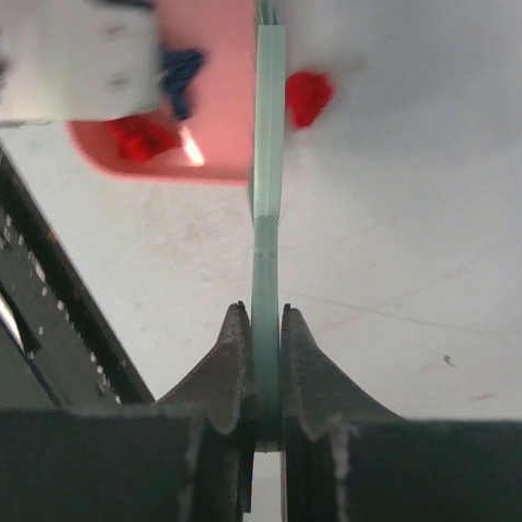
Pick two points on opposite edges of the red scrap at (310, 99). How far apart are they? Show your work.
Physical size: about 3.6 cm
Opposite edges: (310, 70), (310, 125)
Size in the image = 125 - 70 = 55 px
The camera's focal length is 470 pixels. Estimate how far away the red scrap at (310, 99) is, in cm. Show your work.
Distance = focal length * physical size / size in the image = 470 * 3.6 / 55 = 30.8 cm
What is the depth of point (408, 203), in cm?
34.2
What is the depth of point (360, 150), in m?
0.333
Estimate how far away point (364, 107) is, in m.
0.323
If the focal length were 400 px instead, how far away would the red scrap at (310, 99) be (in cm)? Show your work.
Distance = focal length * physical size / size in the image = 400 * 3.6 / 55 = 26.2 cm
